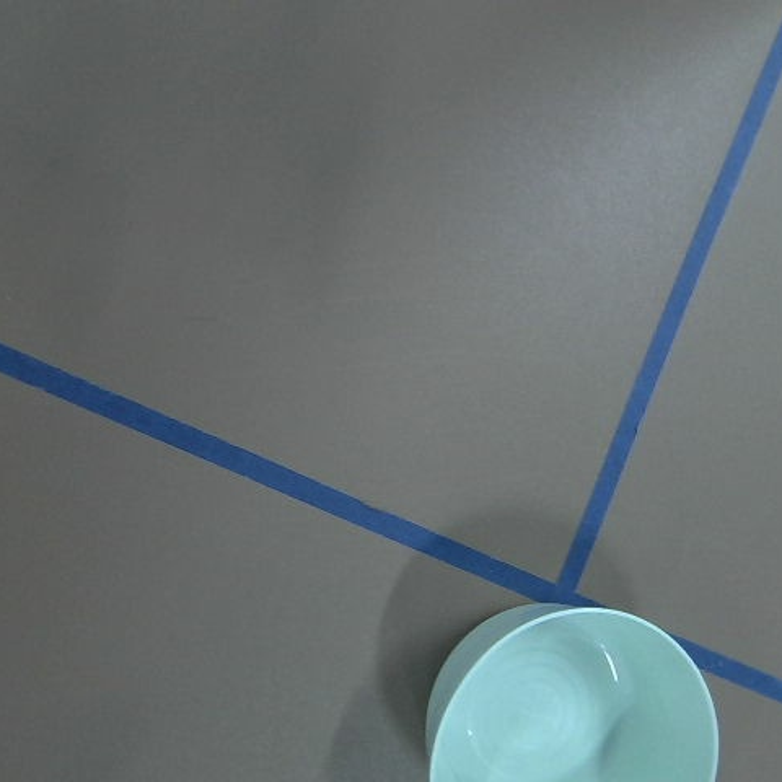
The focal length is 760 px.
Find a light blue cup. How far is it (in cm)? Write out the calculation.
Pixel: (557, 693)
Opposite edges: (432, 693), (707, 693)
Apparent span = 707 - 432 = 275 px
Real span ≈ 11.0 cm
Depth = focal length · real span / apparent span = 760 · 11.0 / 275 = 30.4 cm
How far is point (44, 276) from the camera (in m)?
0.290
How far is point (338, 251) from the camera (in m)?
0.311
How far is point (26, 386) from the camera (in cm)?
28.8
